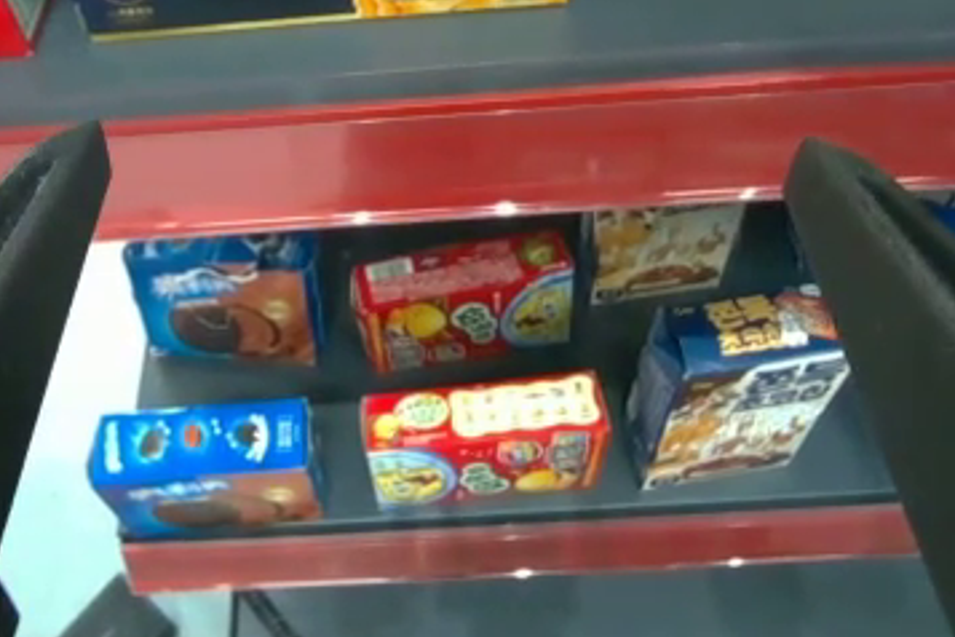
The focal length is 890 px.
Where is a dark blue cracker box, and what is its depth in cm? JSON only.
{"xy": [201, 469], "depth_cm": 51.4}
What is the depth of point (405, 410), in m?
0.529
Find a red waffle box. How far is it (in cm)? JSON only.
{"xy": [512, 437], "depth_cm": 51.3}
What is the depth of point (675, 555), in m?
0.549
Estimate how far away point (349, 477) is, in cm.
56.3
